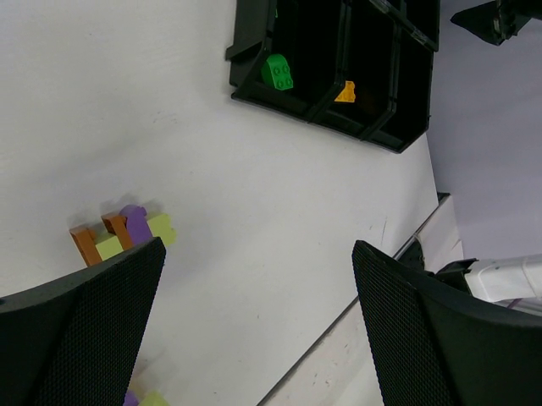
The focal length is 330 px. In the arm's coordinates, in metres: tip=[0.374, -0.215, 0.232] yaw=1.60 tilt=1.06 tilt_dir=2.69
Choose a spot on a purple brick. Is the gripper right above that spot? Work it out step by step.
Purple brick: at (138, 228)
Going straight down, the gripper lands at: (128, 224)
Error right in the image ≈ 0.009 m
Error up in the image ≈ -0.004 m
Image right, in the arm's axes = (cos(yaw), sin(yaw)) = (cos(1.60), sin(1.60)) = (-0.029, 1.000)
Image up, in the arm's axes = (-sin(yaw), cos(yaw)) = (-1.000, -0.029)
Move = error right × image right + error up × image up = 0.009 × (-0.029, 1.000) + (-0.004) × (-1.000, -0.029) = (0.004, 0.009) m
New position = tip + move = (0.374, -0.215) + (0.004, 0.009) = (0.378, -0.206) m
Distance to move = √(0.004² + 0.009²) = 0.010 m
Lined up (within 0.02 m)? 0.010 < 0.02, so yes
